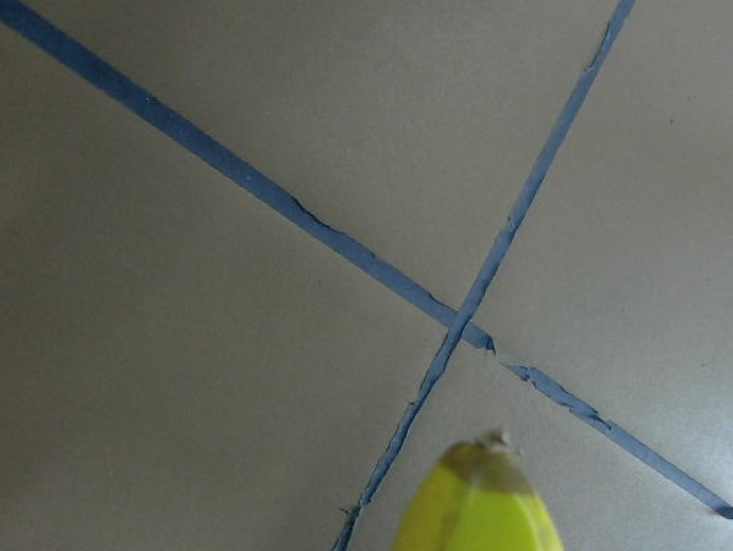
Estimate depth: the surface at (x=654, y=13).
40 centimeters or so.
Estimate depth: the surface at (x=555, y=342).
39 centimeters or so.
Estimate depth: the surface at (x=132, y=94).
27 centimeters or so.
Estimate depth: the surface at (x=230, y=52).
29 centimeters or so.
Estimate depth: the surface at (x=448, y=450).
36 centimeters or so.
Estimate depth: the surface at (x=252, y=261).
30 centimeters or so.
